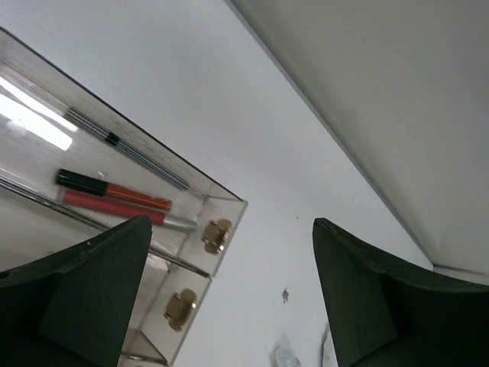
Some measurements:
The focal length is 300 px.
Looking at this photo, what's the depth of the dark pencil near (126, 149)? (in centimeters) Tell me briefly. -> Depth: 26.8cm.
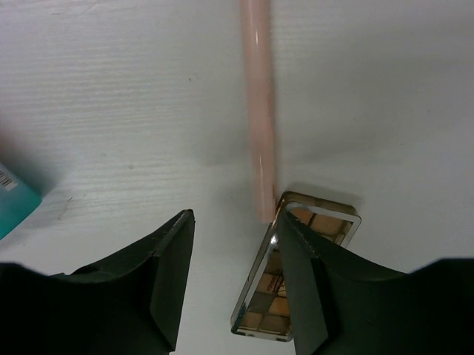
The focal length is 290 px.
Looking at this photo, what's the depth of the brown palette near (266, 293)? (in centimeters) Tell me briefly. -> Depth: 21.3cm.
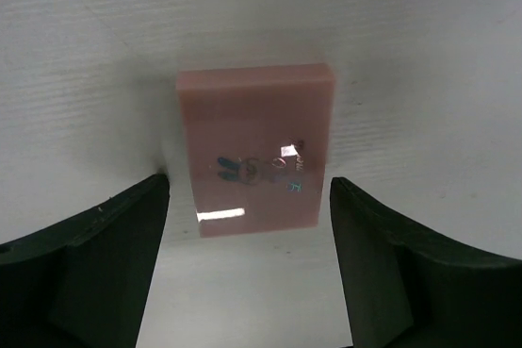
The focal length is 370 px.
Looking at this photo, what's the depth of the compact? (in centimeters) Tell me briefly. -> Depth: 13.0cm.
